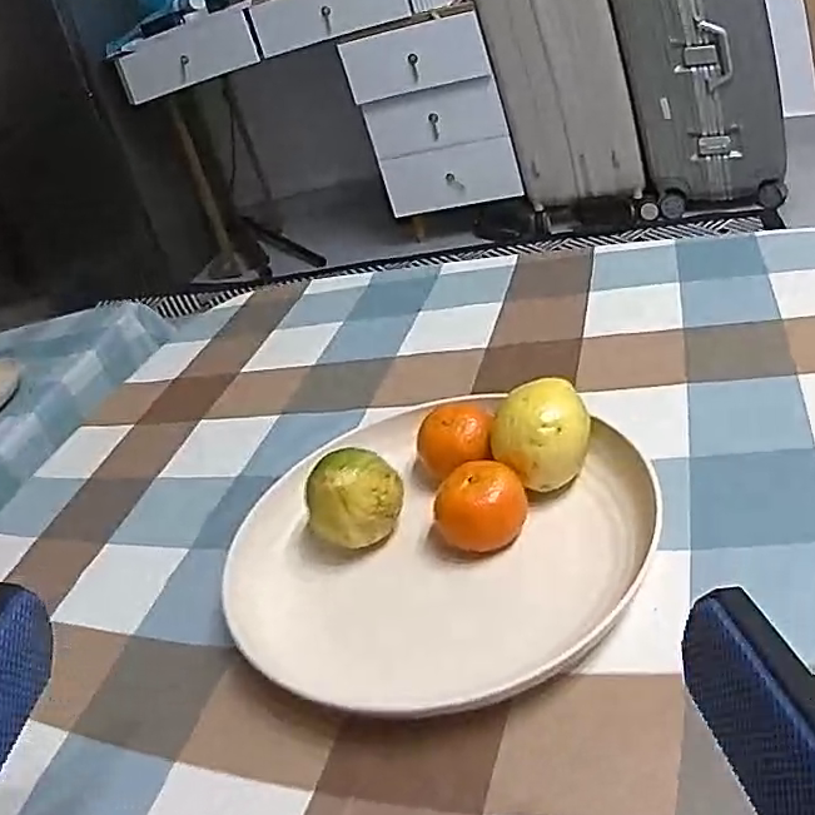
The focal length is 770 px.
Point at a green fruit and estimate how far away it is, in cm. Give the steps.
Location: (348, 492)
Opposite edges: (354, 447), (354, 550)
Apparent size = 550 - 447 = 103 px
Actual size ≈ 4.7 cm
Depth = focal length * actual size / apparent size = 770 * 4.7 / 103 = 35.1 cm
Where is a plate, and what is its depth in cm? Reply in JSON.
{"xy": [397, 627], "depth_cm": 31.7}
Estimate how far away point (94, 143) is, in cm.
200.9
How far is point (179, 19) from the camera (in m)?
1.82
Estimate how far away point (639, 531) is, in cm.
30.8
